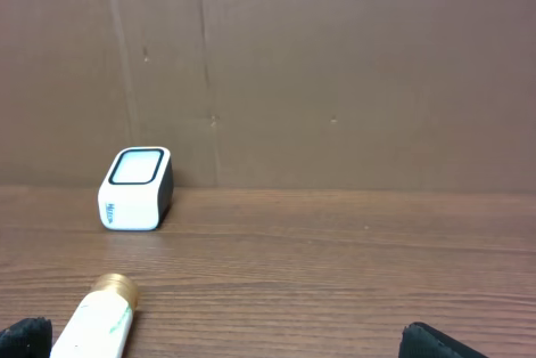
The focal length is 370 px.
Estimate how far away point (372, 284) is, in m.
0.395
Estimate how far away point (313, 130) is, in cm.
59.1
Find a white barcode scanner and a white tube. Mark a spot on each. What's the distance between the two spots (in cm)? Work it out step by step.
White barcode scanner: pixel (135, 188), depth ≈ 52.4 cm
White tube: pixel (85, 355), depth ≈ 29.0 cm
Offset in the image plane ≈ 14.1 cm
Depth offset = 52.4 - 29.0 = 23.4 cm
Straight-line distance = √(offset in the image plane² + depth offset²) = √(14.1² + 23.4²) = 27.3 cm
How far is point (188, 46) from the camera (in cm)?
57.8
